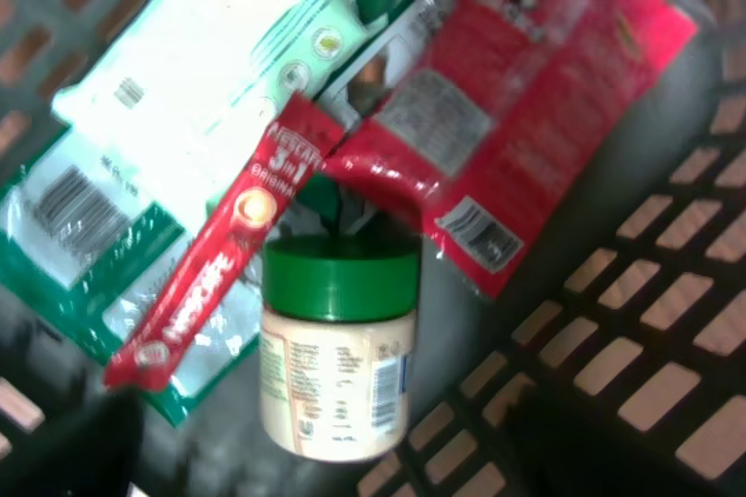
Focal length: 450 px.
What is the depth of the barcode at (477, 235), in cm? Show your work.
Physical size ≈ 2.0 cm
Edges: (465, 250), (493, 217)
Apparent size = sqrt((493 - 465)^2 + (250 - 217)^2) = 43 px
Depth = focal length * physical size / apparent size = 450 * 2.0 / 43 = 20.9 cm
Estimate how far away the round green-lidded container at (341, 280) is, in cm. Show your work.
Physical size ≈ 5.8 cm
Edges: (261, 345), (408, 352)
Apparent size = sqrt((408 - 261)^2 + (352 - 345)^2) = 147 px
Depth = focal length * physical size / apparent size = 450 * 5.8 / 147 = 17.8 cm
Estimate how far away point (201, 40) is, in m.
0.185
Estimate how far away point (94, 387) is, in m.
0.225
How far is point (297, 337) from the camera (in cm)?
16.8
